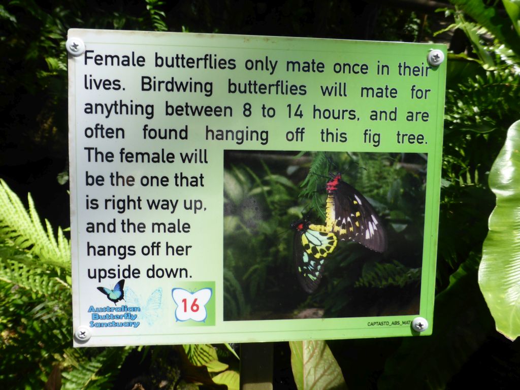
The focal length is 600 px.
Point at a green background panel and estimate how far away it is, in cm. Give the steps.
Position in the image: (214, 169)
Edges: (71, 214), (443, 96)
Apparent size = √((443 − 71)² + (214 − 96)²) = 390 px
True size ≈ 31.5 cm
Distance from the camera = focal length × true size / apparent size = 600 × 31.5 / 390 = 48.5 cm
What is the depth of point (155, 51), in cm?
47.5
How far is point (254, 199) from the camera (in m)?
0.491
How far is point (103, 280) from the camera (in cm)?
48.7
